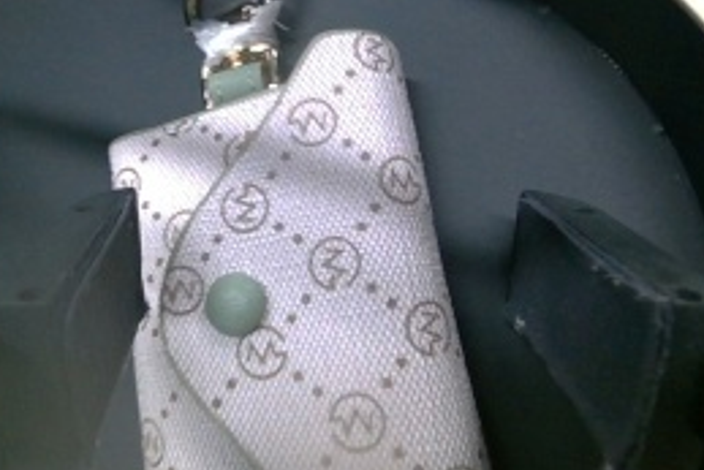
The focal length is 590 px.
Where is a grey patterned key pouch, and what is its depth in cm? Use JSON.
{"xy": [308, 414], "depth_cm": 7.9}
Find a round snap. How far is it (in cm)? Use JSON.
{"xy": [237, 294], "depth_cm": 8.8}
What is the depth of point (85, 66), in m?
0.153
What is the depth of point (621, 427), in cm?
6.8
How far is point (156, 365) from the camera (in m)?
0.091
